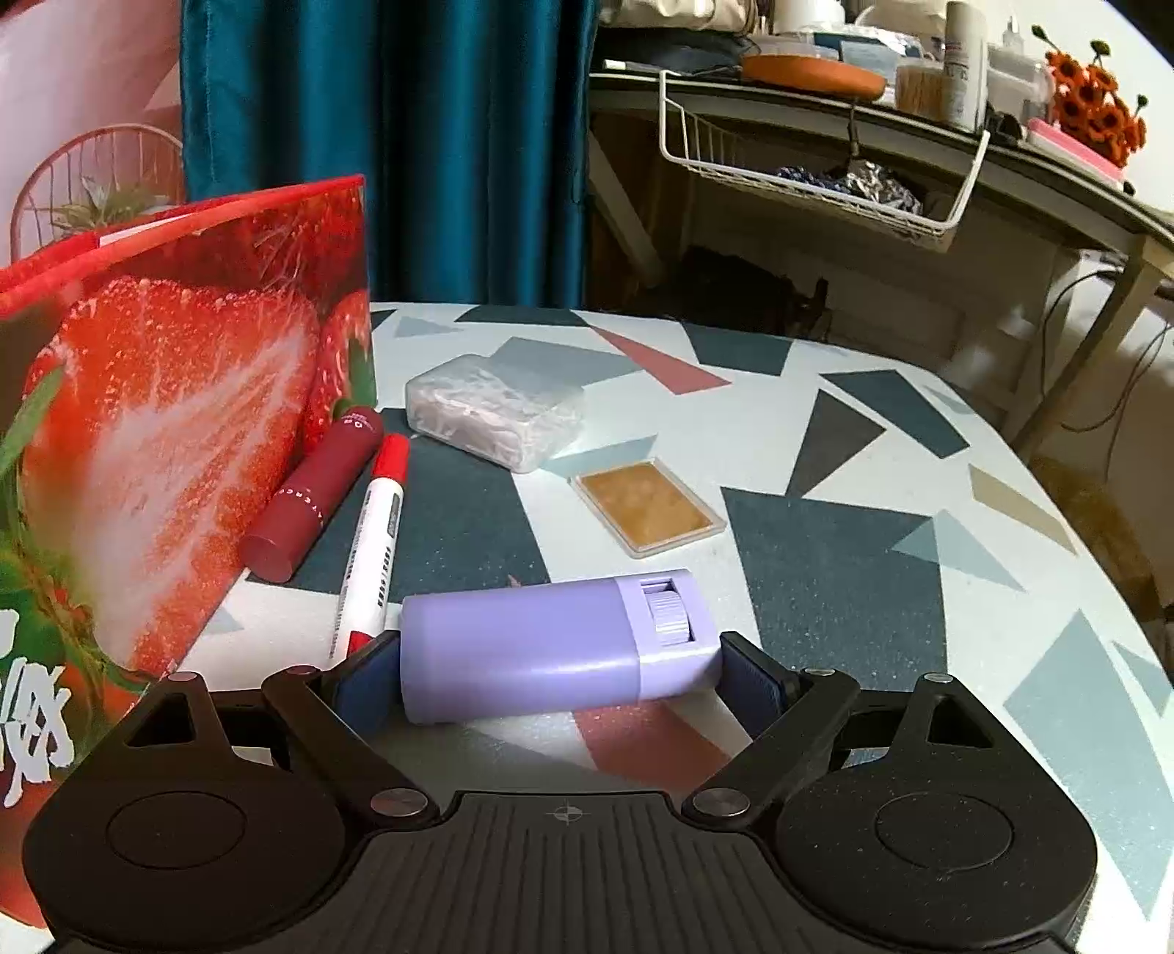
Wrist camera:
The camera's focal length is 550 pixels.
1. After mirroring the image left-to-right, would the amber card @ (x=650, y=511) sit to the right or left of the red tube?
left
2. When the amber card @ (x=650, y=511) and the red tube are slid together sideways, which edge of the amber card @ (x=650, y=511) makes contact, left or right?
left
